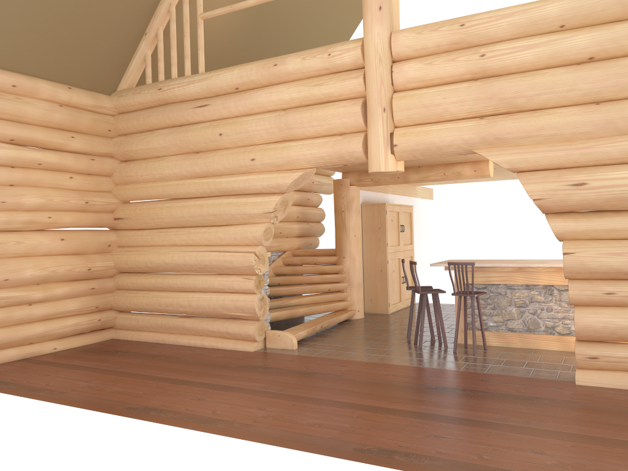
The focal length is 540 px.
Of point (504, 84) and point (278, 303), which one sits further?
point (278, 303)

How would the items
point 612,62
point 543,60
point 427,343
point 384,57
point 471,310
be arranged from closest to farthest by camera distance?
point 612,62 < point 543,60 < point 384,57 < point 471,310 < point 427,343

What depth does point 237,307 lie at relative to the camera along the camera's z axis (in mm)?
8484

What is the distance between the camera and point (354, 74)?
299 inches

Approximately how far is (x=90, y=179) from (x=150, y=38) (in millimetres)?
2689

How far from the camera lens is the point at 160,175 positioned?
30.5ft

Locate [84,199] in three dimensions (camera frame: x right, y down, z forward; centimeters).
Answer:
(-391, -62, 928)

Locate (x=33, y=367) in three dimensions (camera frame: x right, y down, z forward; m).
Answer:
(-3.99, 1.88, 7.74)

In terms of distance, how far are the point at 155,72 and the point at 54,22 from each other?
225 centimetres

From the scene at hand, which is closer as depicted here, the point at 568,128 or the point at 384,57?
the point at 568,128

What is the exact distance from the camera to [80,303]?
30.4ft

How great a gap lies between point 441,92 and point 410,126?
59 cm

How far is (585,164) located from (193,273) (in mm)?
6050

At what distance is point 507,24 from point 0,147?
7193 mm

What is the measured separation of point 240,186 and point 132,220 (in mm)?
2475

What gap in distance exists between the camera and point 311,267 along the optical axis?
11.2 meters

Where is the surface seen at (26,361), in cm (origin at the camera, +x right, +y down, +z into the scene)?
(-432, 189, 815)

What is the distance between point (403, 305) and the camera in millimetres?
12511

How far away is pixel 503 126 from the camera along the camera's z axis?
6561 mm

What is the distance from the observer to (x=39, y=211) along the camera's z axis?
870cm

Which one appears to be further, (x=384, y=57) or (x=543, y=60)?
(x=384, y=57)

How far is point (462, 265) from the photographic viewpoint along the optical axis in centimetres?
775

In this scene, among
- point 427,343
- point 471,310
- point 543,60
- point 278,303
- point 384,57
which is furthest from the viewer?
point 278,303
